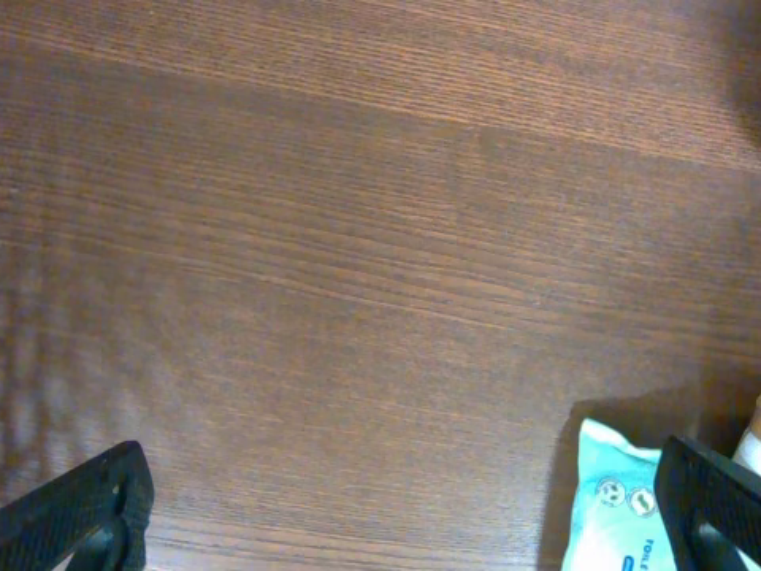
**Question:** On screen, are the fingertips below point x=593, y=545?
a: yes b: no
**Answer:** b

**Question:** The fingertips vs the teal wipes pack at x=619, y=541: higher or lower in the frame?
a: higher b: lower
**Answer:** a

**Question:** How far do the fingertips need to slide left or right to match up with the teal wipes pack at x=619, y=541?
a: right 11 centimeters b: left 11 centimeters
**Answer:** a

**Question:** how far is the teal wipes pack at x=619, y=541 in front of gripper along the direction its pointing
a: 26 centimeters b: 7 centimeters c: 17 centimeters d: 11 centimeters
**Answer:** d

